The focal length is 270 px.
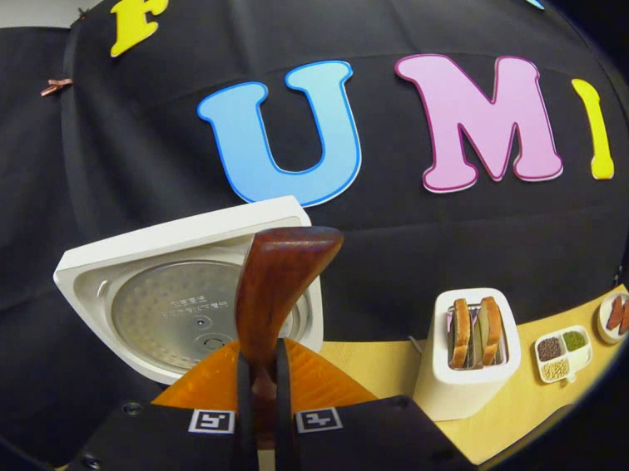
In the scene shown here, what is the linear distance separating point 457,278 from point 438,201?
0.663 feet

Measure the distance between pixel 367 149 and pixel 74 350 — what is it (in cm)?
108.7

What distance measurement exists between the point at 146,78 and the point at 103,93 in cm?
14.7

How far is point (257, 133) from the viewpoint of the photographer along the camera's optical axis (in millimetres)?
499

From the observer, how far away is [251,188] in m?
0.54

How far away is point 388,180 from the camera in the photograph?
49.5 cm

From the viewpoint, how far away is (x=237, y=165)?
52.2cm

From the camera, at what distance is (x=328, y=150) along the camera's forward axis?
19.36 inches

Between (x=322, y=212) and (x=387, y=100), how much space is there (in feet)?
0.94

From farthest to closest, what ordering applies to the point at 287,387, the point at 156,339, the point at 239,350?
the point at 156,339, the point at 239,350, the point at 287,387

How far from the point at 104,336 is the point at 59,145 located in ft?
2.44

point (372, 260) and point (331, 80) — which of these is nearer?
point (331, 80)

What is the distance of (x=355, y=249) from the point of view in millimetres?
564

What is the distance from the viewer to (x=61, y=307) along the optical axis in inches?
22.33

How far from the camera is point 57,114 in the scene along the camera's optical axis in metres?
0.43

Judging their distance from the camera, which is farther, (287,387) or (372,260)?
(372,260)

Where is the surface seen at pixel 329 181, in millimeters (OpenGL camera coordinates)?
(31, 119, -516)

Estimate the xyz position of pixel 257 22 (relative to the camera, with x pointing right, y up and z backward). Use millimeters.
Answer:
(-94, 549, -408)

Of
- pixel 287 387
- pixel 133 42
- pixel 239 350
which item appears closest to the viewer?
pixel 287 387

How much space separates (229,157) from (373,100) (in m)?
0.32

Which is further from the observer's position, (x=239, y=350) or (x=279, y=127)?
(x=279, y=127)

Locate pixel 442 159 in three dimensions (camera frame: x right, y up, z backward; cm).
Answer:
(25.4, 15.6, -45.6)

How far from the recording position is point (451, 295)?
381mm
